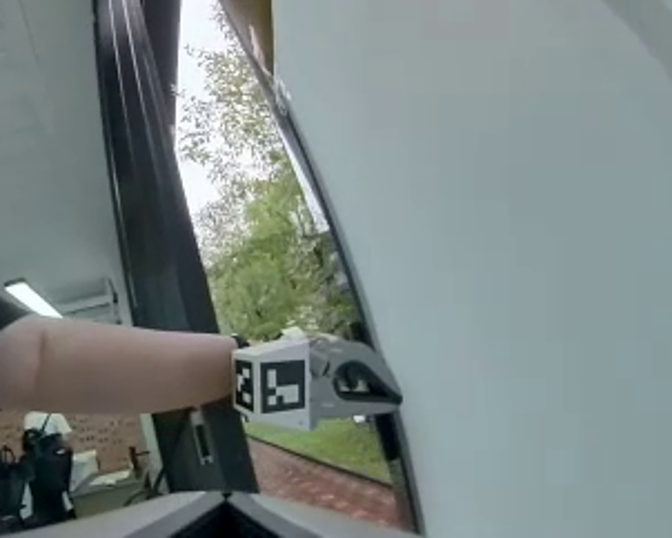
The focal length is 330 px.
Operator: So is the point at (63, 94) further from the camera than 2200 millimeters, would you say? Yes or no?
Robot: no
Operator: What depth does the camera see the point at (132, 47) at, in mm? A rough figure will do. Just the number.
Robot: 609
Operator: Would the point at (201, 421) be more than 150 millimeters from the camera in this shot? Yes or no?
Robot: yes
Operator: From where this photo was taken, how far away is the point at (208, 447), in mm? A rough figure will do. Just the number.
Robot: 365
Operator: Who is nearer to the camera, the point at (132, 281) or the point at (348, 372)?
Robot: point at (348, 372)
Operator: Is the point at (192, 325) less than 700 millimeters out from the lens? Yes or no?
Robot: yes
